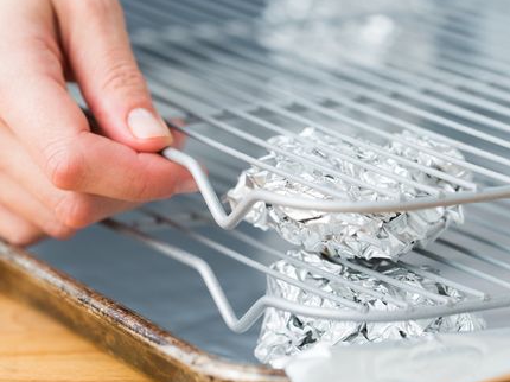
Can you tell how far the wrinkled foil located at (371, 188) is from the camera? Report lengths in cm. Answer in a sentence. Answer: The wrinkled foil located at (371, 188) sits 61.9 centimeters from the camera.
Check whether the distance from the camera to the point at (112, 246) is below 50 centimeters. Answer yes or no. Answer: No.
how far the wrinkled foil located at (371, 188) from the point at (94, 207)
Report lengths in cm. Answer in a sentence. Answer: In the real scene, the wrinkled foil located at (371, 188) and the point at (94, 207) are separated by 13.4 centimeters, point to point.
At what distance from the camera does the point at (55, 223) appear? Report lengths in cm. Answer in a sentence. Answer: From the viewpoint of this photo, the point at (55, 223) is 72.4 centimeters away.
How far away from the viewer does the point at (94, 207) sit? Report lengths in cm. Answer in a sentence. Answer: The camera sees the point at (94, 207) at a depth of 70.5 centimeters.
